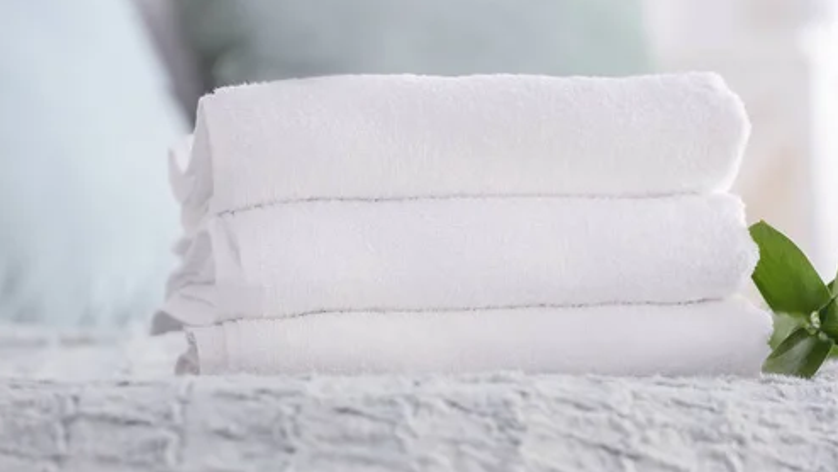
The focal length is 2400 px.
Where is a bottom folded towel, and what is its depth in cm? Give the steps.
Position in the image: (489, 340)
Edge pixels: (189, 345), (769, 335)
Apparent size = sqrt((769 - 189)^2 + (345 - 335)^2) = 580 px
Actual size ≈ 32.2 cm
Depth = focal length * actual size / apparent size = 2400 * 32.2 / 580 = 133.2 cm
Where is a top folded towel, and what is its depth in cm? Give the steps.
Position in the image: (462, 140)
Edge pixels: (172, 160), (747, 129)
Apparent size = sqrt((747 - 172)^2 + (160 - 129)^2) = 576 px
Actual size ≈ 32.5 cm
Depth = focal length * actual size / apparent size = 2400 * 32.5 / 576 = 135.4 cm
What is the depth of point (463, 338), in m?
1.32
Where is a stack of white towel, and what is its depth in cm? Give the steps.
Position in the image: (465, 226)
Edge pixels: (185, 226), (745, 226)
Apparent size = 745 - 185 = 560 px
Actual size ≈ 31.3 cm
Depth = focal length * actual size / apparent size = 2400 * 31.3 / 560 = 134.1 cm
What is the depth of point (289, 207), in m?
1.33
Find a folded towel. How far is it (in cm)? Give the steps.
Position in the image: (463, 255)
Edge pixels: (173, 280), (754, 245)
Apparent size = sqrt((754 - 173)^2 + (280 - 245)^2) = 582 px
Actual size ≈ 32.2 cm
Depth = focal length * actual size / apparent size = 2400 * 32.2 / 582 = 132.8 cm
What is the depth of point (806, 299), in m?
1.36
